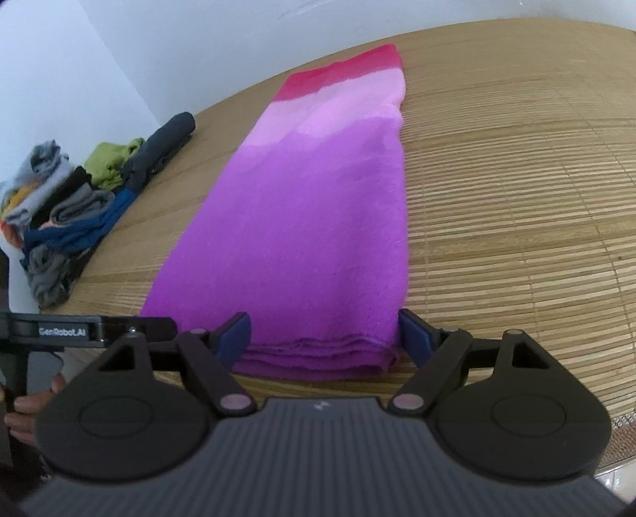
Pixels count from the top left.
Can you tell how far the spot at x=116, y=138 is from the camera? Report lengths in centimeters. -> 74.3
Can you tell how far the spot at x=320, y=47 is from the camera? Report lengths in centimeters. -> 60.6
Can you tell how far the spot at x=341, y=165 is from the camera? Report lengths in centimeters. -> 25.0
